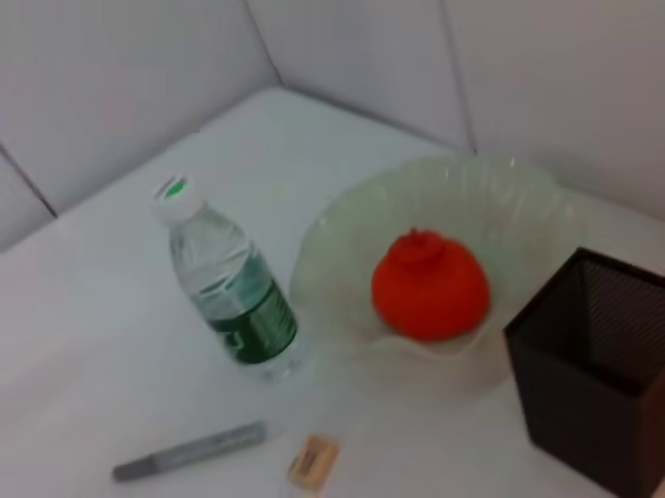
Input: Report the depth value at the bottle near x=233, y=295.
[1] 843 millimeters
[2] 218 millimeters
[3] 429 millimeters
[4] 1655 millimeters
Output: 3
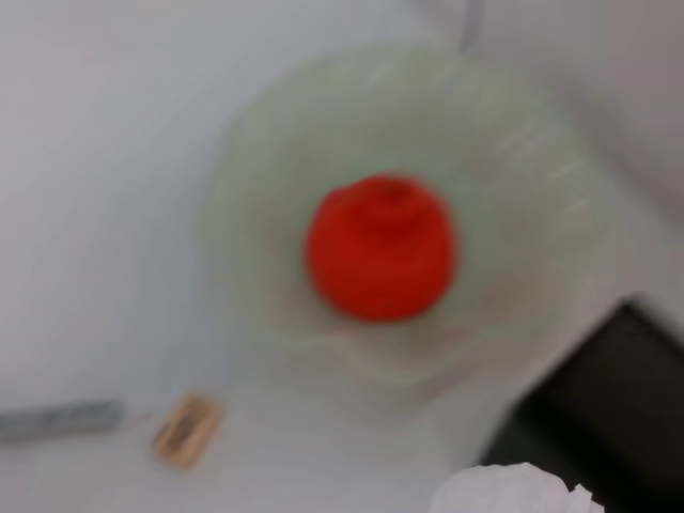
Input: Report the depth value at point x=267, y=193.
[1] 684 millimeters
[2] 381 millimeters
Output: 2
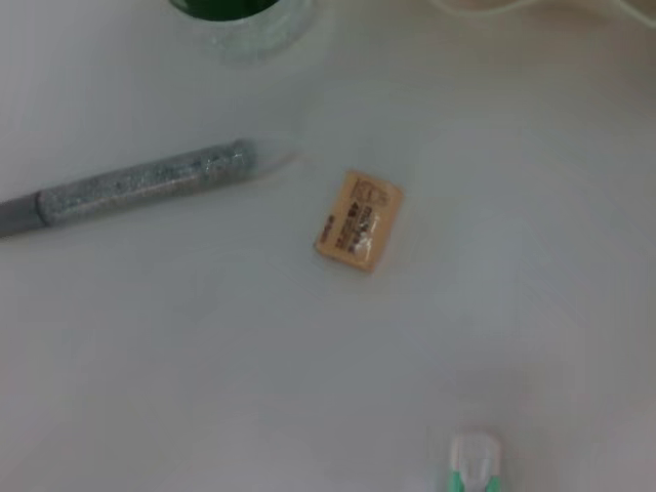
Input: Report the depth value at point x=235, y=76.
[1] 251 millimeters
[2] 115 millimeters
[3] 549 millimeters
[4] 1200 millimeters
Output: 1
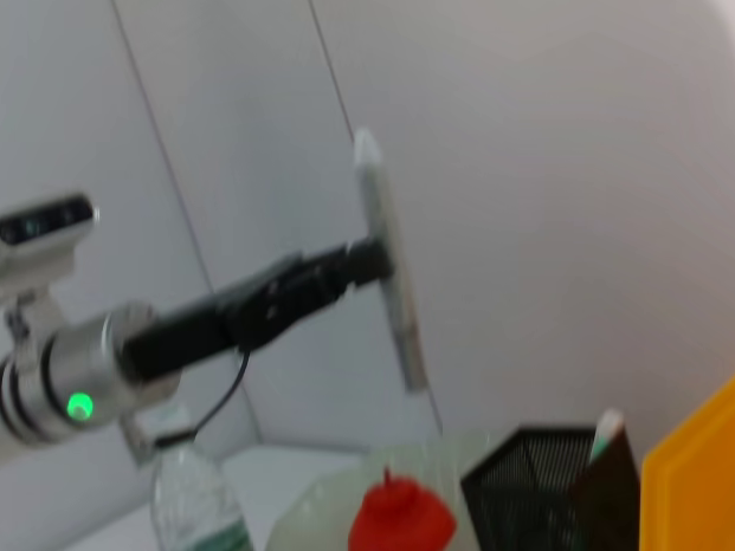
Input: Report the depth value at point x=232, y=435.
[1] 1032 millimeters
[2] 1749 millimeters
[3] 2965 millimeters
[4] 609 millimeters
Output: 1
